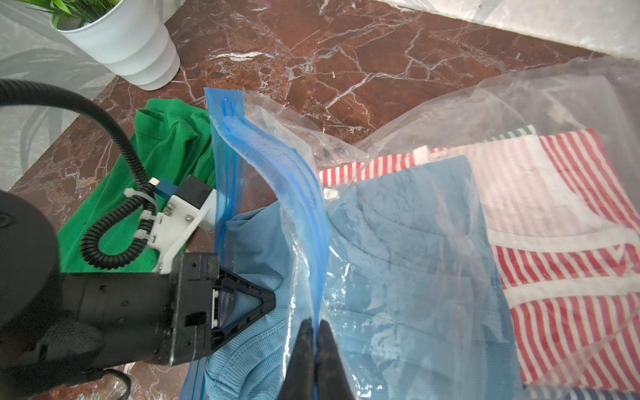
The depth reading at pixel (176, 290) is 6in.
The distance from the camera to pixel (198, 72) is 16in.
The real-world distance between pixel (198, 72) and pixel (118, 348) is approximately 16in.
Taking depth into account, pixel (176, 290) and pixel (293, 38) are 16in apart.
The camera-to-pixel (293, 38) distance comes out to 15in.
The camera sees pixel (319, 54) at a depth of 14in.
